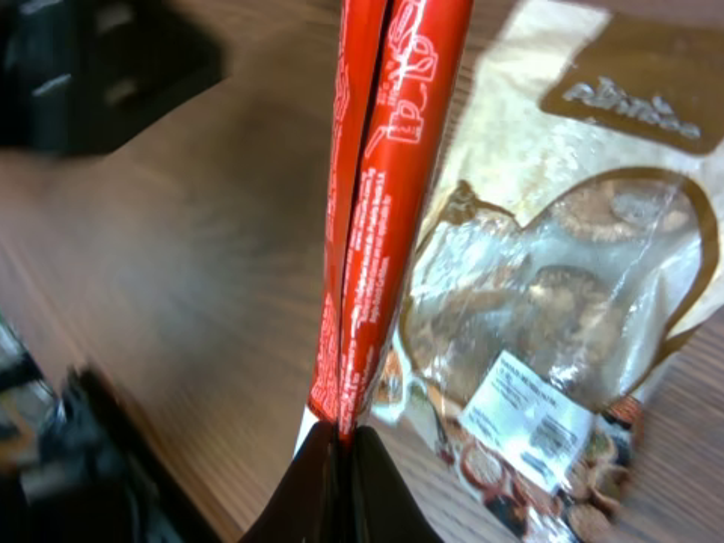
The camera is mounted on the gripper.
Depth ordering question: the spot at (631, 58) in front of the spot at (319, 208) relative to the camera?
yep

Give me the range from the camera to the spot at (448, 439). Round it.
approximately 23 centimetres

Please report the distance between the lens and the spot at (86, 388). Round it.
approximately 44 centimetres

Quick one: depth of the spot at (681, 38)? Round it.
approximately 21 centimetres

Determine whether the spot at (207, 382) is positioned at a distance of less than 90 centimetres from the camera.
yep

How far is the spot at (165, 451) from where the picture was taken? Round it.
approximately 39 centimetres

